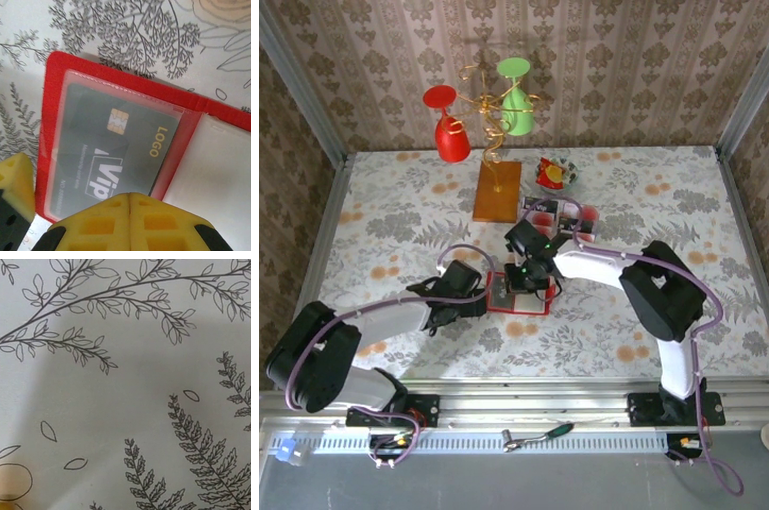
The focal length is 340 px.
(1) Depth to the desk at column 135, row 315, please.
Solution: Approximately 10.0 cm
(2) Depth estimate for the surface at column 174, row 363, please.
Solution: Approximately 9.9 cm
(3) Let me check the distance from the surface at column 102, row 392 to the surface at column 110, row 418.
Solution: Approximately 0.8 cm
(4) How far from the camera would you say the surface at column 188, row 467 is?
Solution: Approximately 9.6 cm
